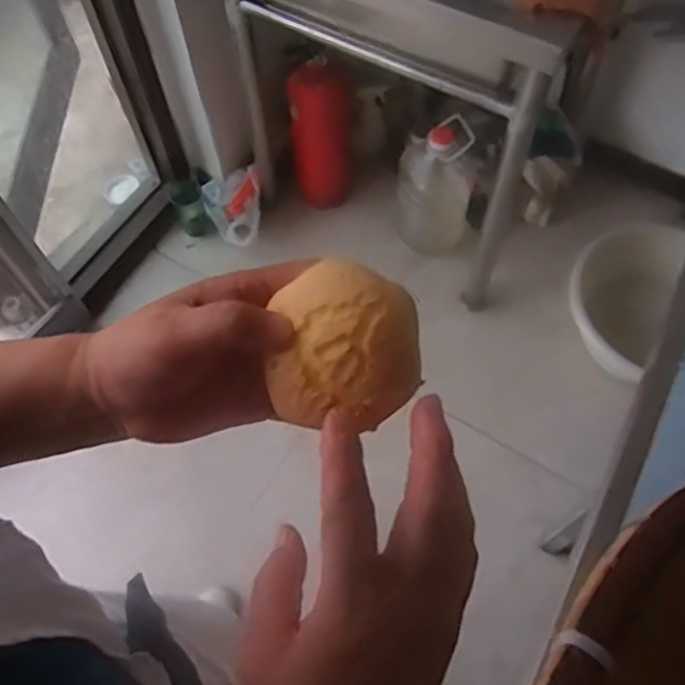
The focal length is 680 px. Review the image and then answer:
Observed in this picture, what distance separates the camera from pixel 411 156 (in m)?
1.401

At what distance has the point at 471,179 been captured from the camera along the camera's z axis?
140.5 centimetres

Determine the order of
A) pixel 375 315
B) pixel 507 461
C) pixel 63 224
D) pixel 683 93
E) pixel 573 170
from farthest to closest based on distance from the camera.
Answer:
pixel 63 224, pixel 573 170, pixel 683 93, pixel 507 461, pixel 375 315

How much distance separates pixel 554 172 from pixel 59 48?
1.011 meters

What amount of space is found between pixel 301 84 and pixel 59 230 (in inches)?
33.69

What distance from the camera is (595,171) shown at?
147.4cm

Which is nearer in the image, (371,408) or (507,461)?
(371,408)

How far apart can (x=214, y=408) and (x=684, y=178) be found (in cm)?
135.6

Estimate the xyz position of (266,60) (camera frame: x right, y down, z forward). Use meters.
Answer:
(-0.144, -0.530, 1.246)

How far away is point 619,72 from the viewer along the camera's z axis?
132.8cm

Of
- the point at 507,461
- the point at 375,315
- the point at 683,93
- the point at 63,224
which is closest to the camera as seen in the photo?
the point at 375,315

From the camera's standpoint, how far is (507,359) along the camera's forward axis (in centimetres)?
137.7

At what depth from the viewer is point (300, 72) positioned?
4.249 feet

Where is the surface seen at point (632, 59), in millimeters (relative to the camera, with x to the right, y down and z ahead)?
(556, -544, 1296)

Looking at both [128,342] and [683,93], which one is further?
[683,93]

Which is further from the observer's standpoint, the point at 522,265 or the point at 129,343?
the point at 522,265

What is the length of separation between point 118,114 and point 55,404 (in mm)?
1796

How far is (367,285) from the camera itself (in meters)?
0.287

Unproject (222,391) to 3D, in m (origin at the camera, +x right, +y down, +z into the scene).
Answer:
(-0.056, 0.022, 0.316)

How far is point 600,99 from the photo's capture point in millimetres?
1390

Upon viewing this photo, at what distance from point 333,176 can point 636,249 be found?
78.1cm

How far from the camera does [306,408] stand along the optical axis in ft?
0.978

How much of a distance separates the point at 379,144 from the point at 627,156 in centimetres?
57.2
